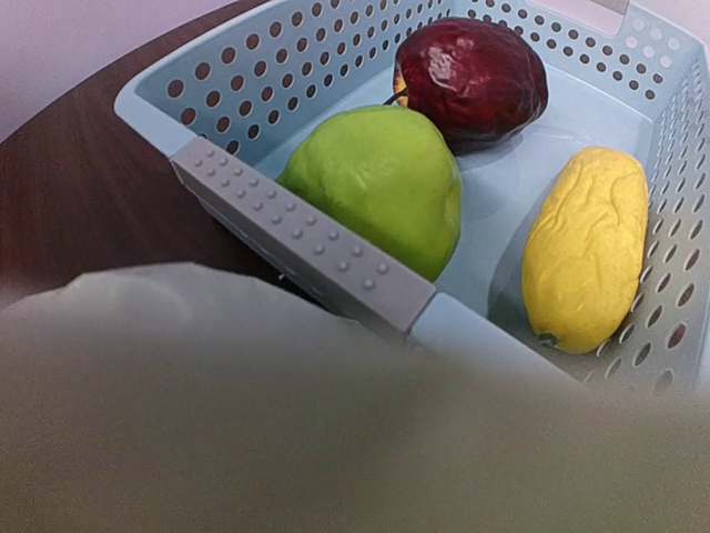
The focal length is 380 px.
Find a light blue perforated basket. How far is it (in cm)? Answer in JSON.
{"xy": [250, 88], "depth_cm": 16.9}
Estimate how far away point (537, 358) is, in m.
0.062
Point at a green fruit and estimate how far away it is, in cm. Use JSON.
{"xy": [375, 167], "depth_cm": 10.7}
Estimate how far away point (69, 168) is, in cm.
22.5
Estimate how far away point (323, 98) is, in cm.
21.5
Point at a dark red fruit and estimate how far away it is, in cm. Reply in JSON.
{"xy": [467, 72], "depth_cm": 14.8}
